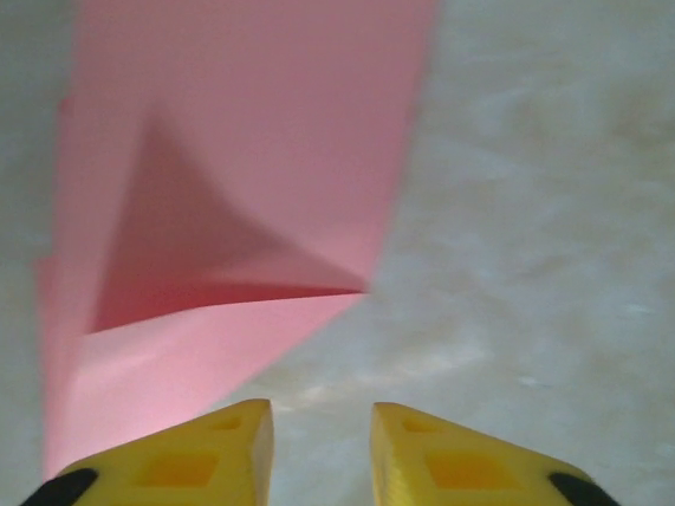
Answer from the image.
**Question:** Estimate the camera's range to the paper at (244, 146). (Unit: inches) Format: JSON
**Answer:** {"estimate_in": 5.8}

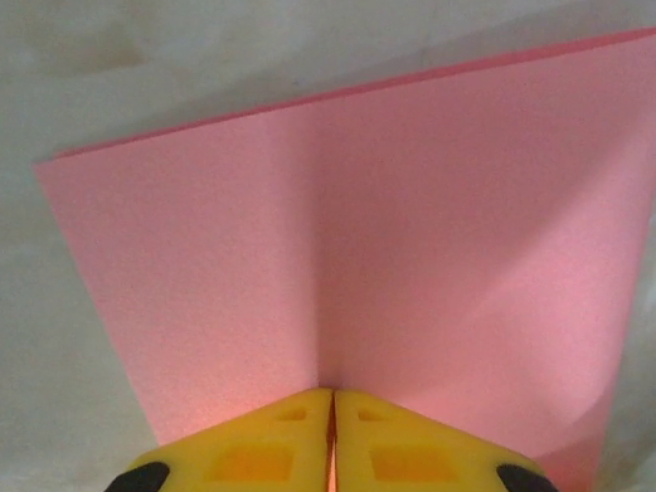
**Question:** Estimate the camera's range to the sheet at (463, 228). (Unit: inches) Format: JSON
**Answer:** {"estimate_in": 3.3}

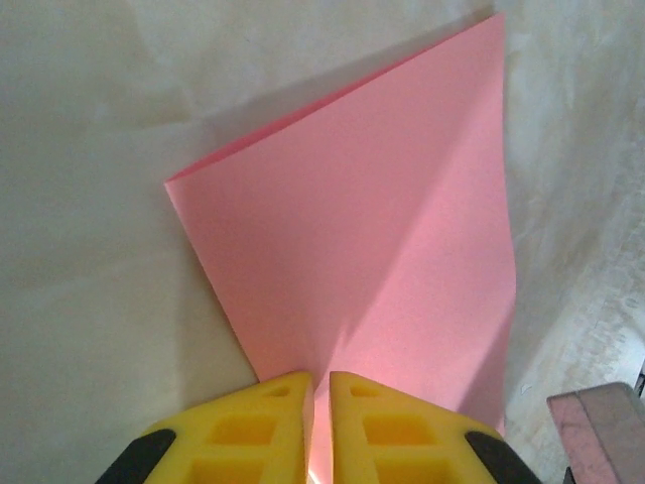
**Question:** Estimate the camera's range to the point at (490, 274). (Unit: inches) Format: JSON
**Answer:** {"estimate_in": 5.7}

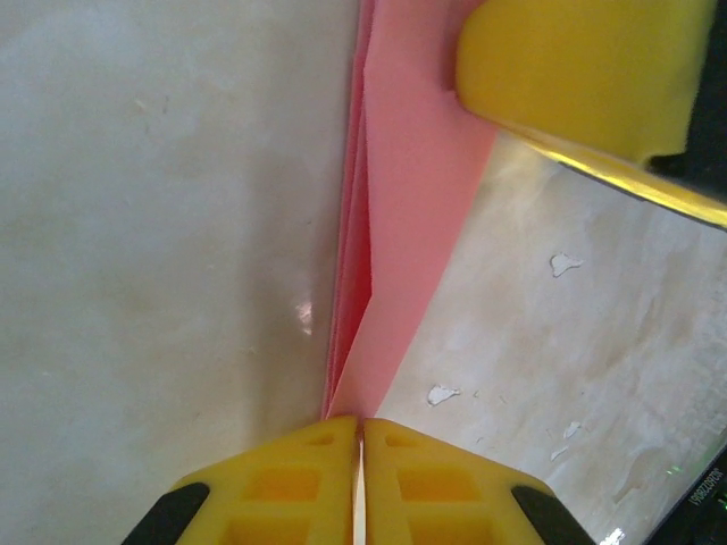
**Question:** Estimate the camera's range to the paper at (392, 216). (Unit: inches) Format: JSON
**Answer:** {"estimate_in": 3.4}

